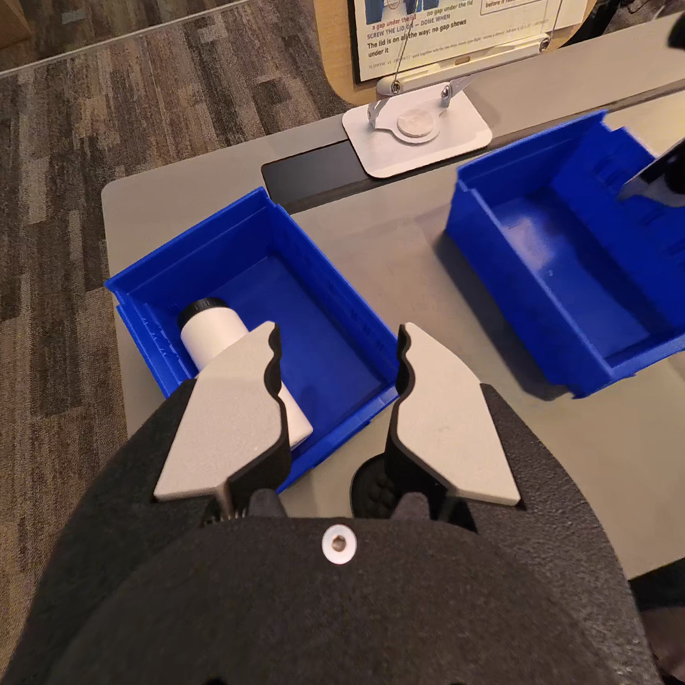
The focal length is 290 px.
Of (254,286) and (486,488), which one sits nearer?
(486,488)

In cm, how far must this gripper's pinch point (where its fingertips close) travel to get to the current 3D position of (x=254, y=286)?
31.6

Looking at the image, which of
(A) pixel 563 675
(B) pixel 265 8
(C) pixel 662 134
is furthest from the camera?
(B) pixel 265 8

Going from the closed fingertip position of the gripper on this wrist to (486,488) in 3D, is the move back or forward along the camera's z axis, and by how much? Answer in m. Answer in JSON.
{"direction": "back", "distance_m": 0.082}

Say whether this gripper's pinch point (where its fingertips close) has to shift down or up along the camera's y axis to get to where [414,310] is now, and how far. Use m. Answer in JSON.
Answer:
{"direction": "up", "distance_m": 0.037}

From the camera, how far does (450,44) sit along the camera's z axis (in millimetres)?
331

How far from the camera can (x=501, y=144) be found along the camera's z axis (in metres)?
0.48

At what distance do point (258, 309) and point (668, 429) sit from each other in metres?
0.54

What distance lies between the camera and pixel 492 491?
0.204ft

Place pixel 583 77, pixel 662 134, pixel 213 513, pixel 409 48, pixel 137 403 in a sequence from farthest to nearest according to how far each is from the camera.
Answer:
pixel 583 77 → pixel 662 134 → pixel 137 403 → pixel 409 48 → pixel 213 513

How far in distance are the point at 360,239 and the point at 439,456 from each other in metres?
0.42

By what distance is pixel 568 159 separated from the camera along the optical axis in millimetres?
414

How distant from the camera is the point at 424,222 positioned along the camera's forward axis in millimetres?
444

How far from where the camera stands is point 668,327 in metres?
0.37

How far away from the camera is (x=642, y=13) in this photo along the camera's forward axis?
5.275ft

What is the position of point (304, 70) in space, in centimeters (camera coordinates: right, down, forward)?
(-22.0, -156.2, 164.8)

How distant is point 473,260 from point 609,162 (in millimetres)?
205

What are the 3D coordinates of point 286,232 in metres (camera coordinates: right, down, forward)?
(-0.070, -0.139, 0.361)

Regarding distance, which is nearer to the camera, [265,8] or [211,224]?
[211,224]

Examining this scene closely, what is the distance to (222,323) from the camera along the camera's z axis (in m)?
0.33

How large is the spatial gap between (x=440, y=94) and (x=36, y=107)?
2483 mm

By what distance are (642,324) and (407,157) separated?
416mm

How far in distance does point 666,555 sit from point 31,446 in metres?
1.73

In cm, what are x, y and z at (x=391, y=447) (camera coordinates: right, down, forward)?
(1.2, 2.7, 7.3)

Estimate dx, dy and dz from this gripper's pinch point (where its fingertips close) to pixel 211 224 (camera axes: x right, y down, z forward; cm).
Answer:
(-15.6, -13.3, 19.9)

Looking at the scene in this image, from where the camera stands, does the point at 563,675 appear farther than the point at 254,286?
No

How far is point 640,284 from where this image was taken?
39.0 cm
